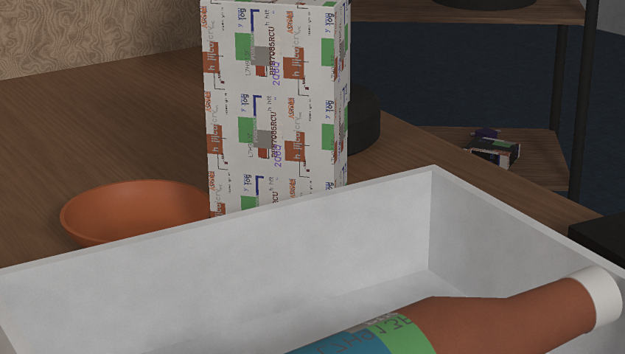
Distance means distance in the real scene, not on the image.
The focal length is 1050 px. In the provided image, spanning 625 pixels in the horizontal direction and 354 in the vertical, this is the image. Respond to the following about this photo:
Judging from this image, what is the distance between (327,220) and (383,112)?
371 millimetres

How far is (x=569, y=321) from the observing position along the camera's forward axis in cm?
50.2

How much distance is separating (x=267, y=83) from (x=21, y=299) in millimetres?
209

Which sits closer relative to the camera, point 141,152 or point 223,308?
point 223,308

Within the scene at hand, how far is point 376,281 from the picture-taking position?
692 mm

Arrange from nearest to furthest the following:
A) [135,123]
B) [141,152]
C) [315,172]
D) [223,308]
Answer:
1. [223,308]
2. [315,172]
3. [141,152]
4. [135,123]

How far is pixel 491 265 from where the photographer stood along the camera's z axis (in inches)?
25.50

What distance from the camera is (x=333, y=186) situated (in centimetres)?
69.1

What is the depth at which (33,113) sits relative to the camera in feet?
3.328

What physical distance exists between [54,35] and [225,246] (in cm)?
58.4

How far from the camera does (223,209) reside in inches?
28.28

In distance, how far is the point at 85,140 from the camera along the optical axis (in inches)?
37.26

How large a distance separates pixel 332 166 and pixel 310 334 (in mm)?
114

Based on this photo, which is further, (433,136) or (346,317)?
(433,136)

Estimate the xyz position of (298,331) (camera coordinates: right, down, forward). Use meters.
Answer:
(-0.009, 0.094, 0.639)

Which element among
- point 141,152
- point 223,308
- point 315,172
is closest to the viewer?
point 223,308

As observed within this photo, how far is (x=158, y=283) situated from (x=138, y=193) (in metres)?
0.196

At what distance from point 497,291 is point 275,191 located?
6.35 inches

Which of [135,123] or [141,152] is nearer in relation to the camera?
[141,152]

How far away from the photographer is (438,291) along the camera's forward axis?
68.3 centimetres

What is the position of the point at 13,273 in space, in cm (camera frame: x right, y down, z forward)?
(-15.9, 5.1, 56.0)

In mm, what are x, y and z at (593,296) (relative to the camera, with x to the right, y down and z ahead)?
(136, 58, 510)

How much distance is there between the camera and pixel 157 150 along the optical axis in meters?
0.924
